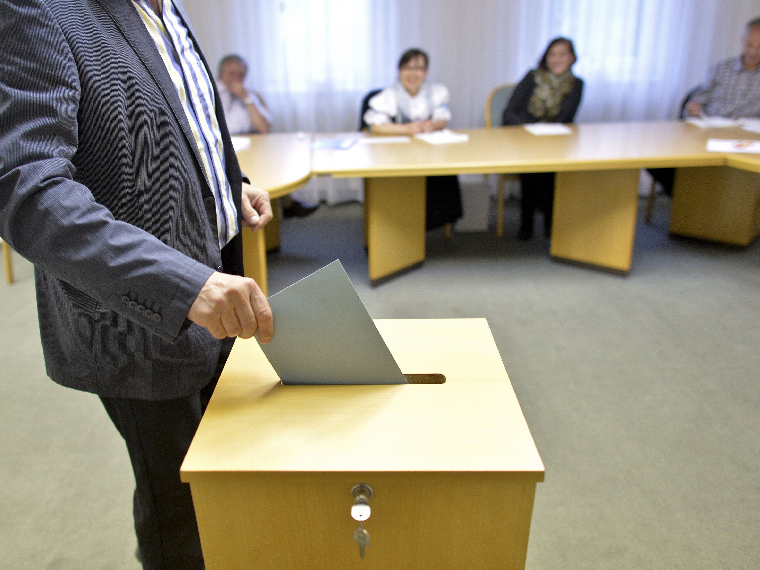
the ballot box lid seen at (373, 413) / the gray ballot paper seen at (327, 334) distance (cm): 11.5
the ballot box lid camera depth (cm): 109.1
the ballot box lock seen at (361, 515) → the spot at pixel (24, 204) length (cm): 53.1
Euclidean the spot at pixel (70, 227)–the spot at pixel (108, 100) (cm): 16.6
